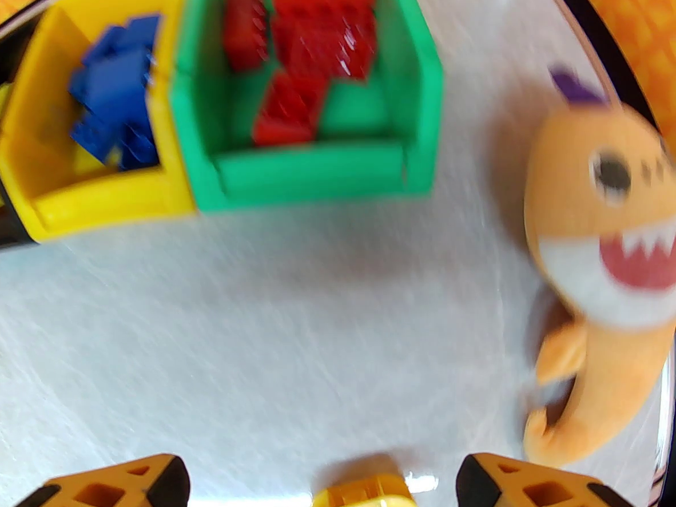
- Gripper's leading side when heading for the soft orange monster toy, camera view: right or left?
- Right.
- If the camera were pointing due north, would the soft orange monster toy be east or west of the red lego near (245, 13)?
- East.
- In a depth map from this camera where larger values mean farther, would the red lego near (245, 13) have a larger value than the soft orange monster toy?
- Yes.
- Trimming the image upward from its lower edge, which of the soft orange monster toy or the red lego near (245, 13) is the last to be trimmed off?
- The red lego.
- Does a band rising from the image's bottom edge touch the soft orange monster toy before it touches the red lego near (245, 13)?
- Yes.
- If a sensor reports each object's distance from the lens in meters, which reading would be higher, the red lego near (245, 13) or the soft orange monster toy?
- The red lego.
